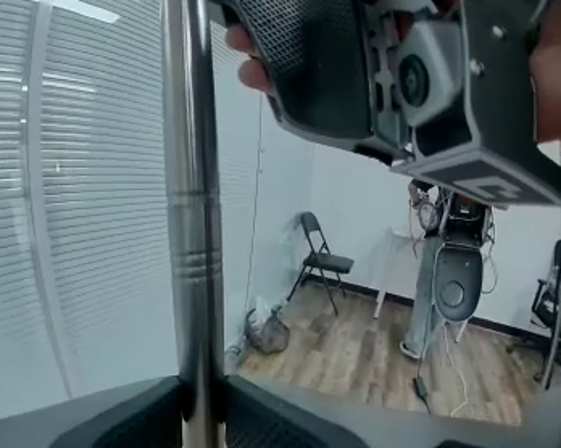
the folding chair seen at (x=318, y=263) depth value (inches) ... 77
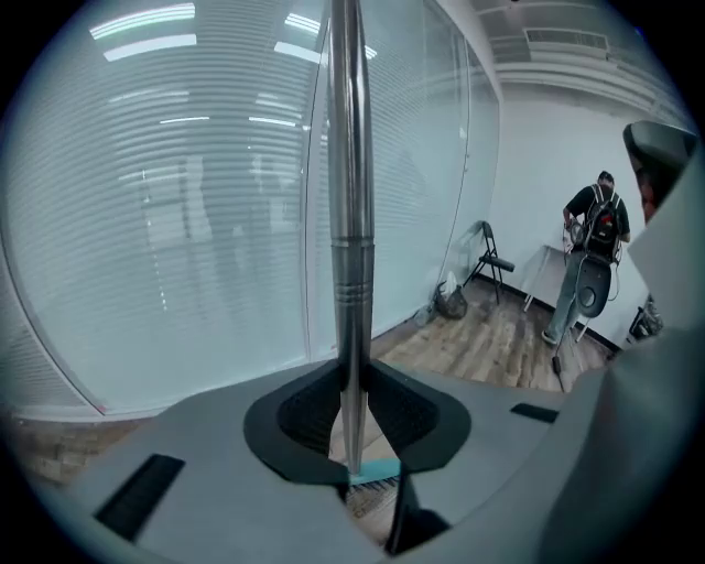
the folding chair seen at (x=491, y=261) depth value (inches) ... 55
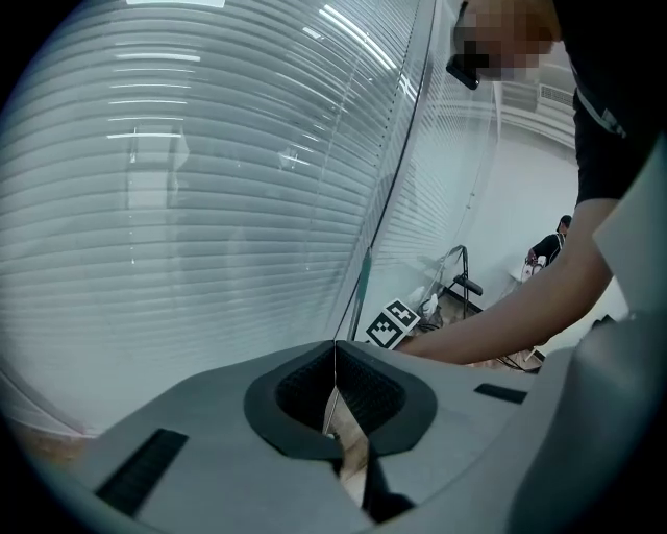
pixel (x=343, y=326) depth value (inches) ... 23
